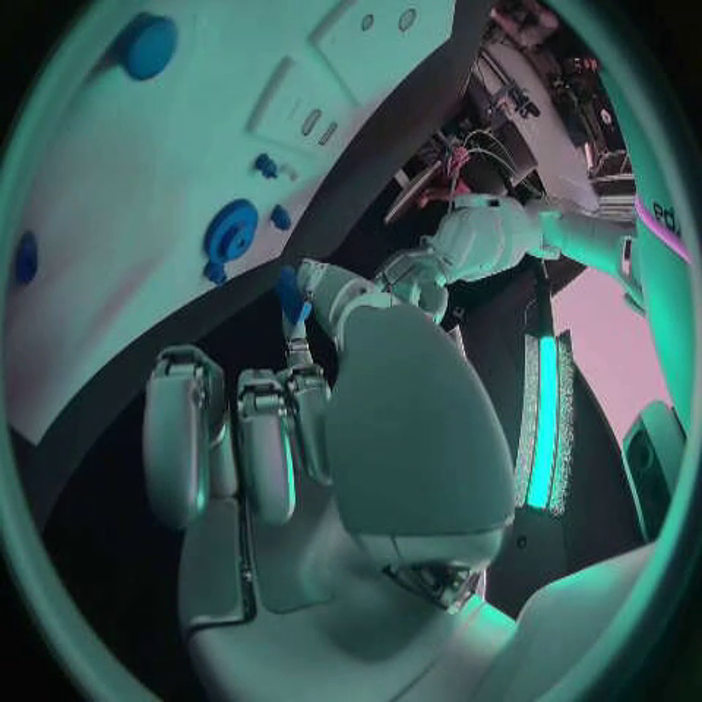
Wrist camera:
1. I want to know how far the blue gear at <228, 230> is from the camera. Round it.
15 cm
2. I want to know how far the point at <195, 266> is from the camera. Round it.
15 cm
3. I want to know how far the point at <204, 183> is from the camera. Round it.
10 cm
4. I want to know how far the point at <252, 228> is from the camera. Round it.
17 cm
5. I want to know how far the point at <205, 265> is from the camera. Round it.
17 cm
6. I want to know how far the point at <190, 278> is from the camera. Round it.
16 cm
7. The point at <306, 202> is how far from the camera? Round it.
26 cm
